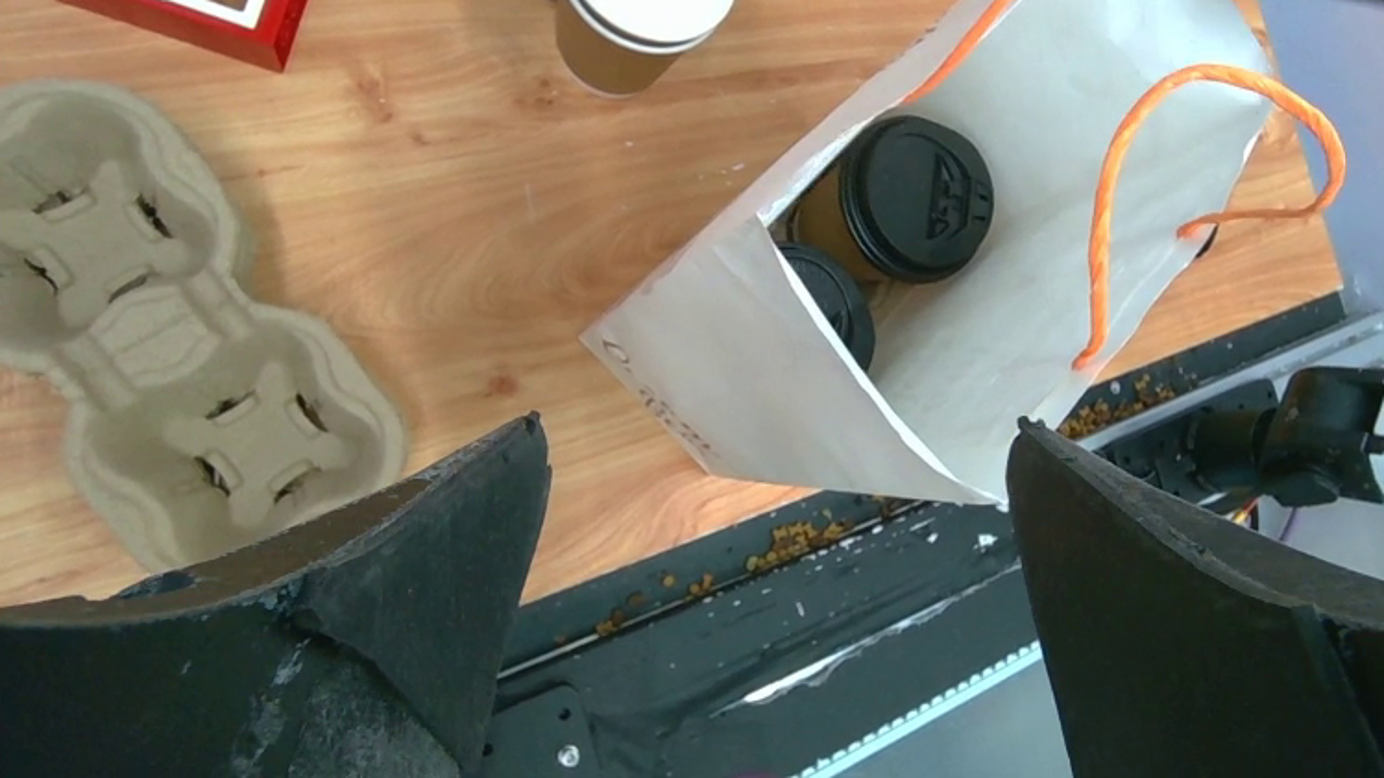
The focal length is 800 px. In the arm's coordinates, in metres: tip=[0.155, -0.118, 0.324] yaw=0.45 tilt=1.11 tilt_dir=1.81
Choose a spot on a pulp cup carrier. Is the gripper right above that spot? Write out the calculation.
Pulp cup carrier: pixel (154, 353)
Where the gripper would land: (548, 464)
Gap right in the image ≈ -0.163 m
Gap up in the image ≈ 0.038 m
Image right, in the arm's axes = (cos(yaw), sin(yaw)) = (cos(0.45), sin(0.45)) = (0.900, 0.435)
Image up, in the arm's axes = (-sin(yaw), cos(yaw)) = (-0.435, 0.900)
Move = gap right × image right + gap up × image up = -0.163 × (0.900, 0.435) + 0.038 × (-0.435, 0.900) = (-0.163, -0.037) m
New position = tip + move = (0.155, -0.118) + (-0.163, -0.037) = (-0.008, -0.155) m
Length of the move = √((-0.163)² + (-0.037)²) = 0.167 m
Lined up (within 0.02 m)? 0.167 ≥ 0.02, so no
